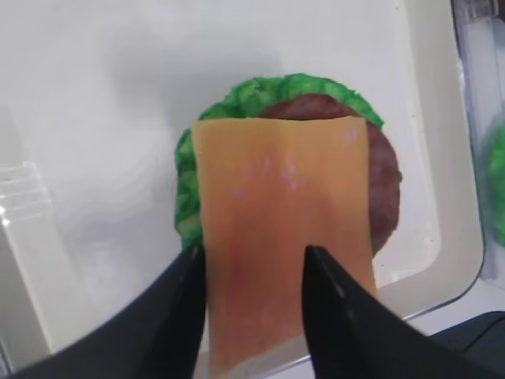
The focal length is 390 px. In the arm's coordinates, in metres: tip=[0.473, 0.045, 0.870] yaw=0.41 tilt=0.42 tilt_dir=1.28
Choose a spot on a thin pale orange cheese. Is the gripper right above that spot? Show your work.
Thin pale orange cheese: pixel (282, 183)
Going straight down, the gripper lands at: (254, 259)
Offset right in the image: about 0.011 m
Offset up in the image: about 0.023 m
Image right, in the arm's axes = (cos(yaw), sin(yaw)) = (cos(0.41), sin(0.41)) = (0.917, 0.399)
Image up, in the arm's axes = (-sin(yaw), cos(yaw)) = (-0.399, 0.917)
Move = offset right * image right + offset up * image up = 0.011 * (0.917, 0.399) + 0.023 * (-0.399, 0.917) = (0.001, 0.025) m
Goal = tip + move = (0.473, 0.045) + (0.001, 0.025) = (0.474, 0.070) m
Distance to move = sqrt(0.001^2 + 0.025^2) = 0.025 m
Lined up (within 0.02 m)? 0.025 >= 0.02, so no
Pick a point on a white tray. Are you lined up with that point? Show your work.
White tray: pixel (106, 79)
Going straight down, the gripper lands at: (254, 259)
Offset right in the image: about -0.048 m
Offset up in the image: about 0.067 m
Image right, in the arm's axes = (cos(yaw), sin(yaw)) = (cos(0.41), sin(0.41)) = (0.917, 0.399)
Image up, in the arm's axes = (-sin(yaw), cos(yaw)) = (-0.399, 0.917)
Move = offset right * image right + offset up * image up = -0.048 * (0.917, 0.399) + 0.067 * (-0.399, 0.917) = (-0.071, 0.042) m
Goal = tip + move = (0.473, 0.045) + (-0.071, 0.042) = (0.402, 0.087) m
Distance to move = sqrt((-0.071)^2 + 0.042^2) = 0.082 m
Lined up (within 0.02 m)? 0.082 >= 0.02, so no
